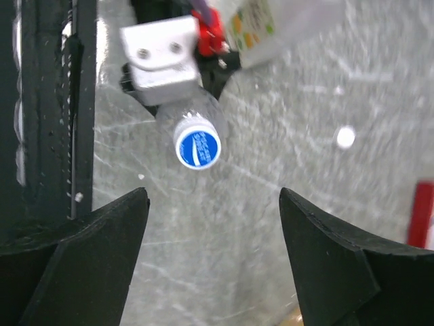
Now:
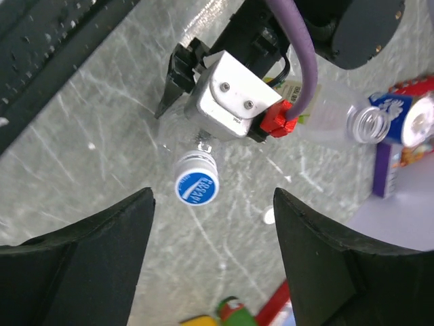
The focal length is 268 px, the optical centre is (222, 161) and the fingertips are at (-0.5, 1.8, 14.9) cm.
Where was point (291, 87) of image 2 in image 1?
[250, 8]
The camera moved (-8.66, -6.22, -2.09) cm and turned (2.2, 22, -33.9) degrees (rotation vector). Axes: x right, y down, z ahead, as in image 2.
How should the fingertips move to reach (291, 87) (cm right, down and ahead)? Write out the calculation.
Same point in image 1: (250, 8)
Lens distortion: small
Without the rotation = (250, 8) rotated by (-2.2, -22, 33.9) degrees = (228, 35)
Shift in x = 228 - 291 = -63 px
Pixels from centre = 228 - 222 = 6 px
Depth = (focal length × move right - pixels from centre × move ahead) / shift = (268 × (-8.66) - 6 × (-2.09)) / (-63) = (-2320.88 - (-12.54)) / (-63) = -2308.34 / (-63) = 36.6 cm
Right of the camera = (x - centre x) × depth / focal length = (291 - 222) × 36.6 / 268 = 9.4 cm
Down from the camera = (y - centre y) × depth / focal length = (87 - 161) × 36.6 / 268 = -10.1 cm
Offset = (right, down, depth) - fingertips = (9.4, -10.1, 36.6) - (-0.5, 1.8, 14.9) = (9.9, -11.9, 21.7) cm
Between the fingers? no
